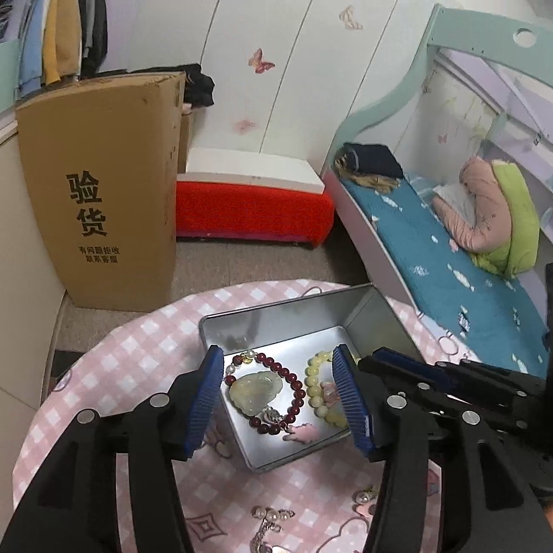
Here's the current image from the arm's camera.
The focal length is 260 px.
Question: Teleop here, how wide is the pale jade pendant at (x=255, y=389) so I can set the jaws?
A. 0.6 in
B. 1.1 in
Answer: B. 1.1 in

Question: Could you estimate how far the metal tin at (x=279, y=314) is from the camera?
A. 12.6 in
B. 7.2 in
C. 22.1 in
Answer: B. 7.2 in

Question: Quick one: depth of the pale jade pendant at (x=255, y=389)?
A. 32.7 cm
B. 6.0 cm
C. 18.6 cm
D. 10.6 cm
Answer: C. 18.6 cm

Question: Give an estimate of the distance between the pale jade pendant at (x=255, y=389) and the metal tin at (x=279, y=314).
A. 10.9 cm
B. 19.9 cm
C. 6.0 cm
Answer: C. 6.0 cm

